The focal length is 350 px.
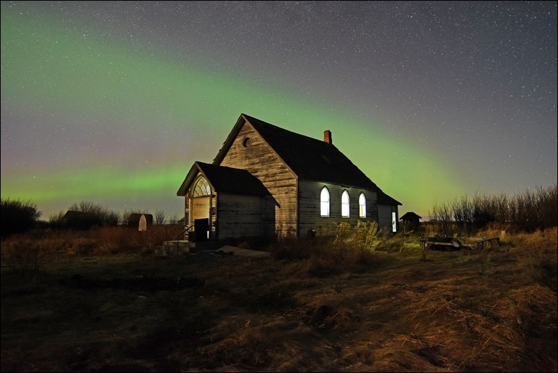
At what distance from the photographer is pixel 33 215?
1388 cm

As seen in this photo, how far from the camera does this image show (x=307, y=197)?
22.2 metres

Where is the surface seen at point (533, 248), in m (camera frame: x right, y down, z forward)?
(4.72, 1.14, 6.45)

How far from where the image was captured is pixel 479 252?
50.7 ft

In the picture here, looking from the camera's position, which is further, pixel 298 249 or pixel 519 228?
pixel 298 249

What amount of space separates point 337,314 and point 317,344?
157cm

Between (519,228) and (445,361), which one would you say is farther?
(519,228)

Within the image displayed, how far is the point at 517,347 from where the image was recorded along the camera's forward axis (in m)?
4.89

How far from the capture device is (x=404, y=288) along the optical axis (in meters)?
8.53

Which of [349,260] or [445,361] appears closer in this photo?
[445,361]

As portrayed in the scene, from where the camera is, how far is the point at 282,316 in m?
7.35

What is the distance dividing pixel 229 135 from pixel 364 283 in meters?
17.5

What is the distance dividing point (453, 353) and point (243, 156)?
20620 mm

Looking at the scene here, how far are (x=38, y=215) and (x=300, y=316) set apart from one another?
1427 centimetres

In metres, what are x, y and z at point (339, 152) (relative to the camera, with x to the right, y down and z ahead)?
(5.61, -3.14, 32.38)

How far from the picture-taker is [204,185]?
20672 millimetres

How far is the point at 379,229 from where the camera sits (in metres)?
31.6

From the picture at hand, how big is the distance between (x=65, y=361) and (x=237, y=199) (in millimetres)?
16207

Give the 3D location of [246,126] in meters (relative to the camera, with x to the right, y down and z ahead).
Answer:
(-2.28, -4.19, 24.45)

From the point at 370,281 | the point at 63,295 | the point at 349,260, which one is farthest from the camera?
the point at 349,260

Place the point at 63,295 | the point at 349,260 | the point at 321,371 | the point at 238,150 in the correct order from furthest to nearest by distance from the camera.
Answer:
the point at 238,150 → the point at 349,260 → the point at 63,295 → the point at 321,371

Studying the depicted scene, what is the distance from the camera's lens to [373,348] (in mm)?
5336

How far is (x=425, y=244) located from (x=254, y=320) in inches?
630
